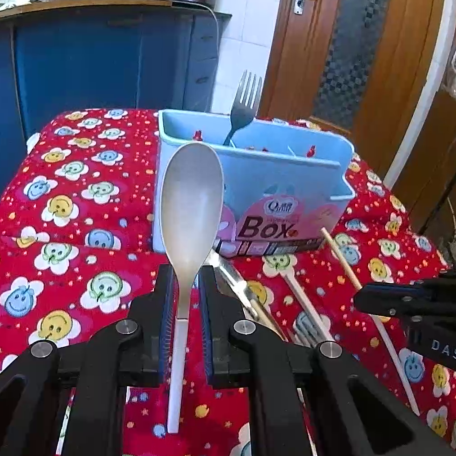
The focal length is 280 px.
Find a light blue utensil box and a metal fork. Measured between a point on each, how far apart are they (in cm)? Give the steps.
Light blue utensil box: pixel (280, 194), depth ~ 21.3 cm
Metal fork: pixel (245, 105), depth ~ 23.1 cm
Offset in the image plane ~ 8.2 cm
Depth offset = 23.1 - 21.3 = 1.8 cm
Total distance = sqrt(offset in the image plane**2 + depth offset**2) = sqrt(8.2**2 + 1.8**2) = 8.4 cm
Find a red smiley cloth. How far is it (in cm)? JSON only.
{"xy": [68, 231], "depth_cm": 25.9}
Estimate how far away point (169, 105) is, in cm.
119.2
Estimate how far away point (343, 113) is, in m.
1.30
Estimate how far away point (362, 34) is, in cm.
101.6
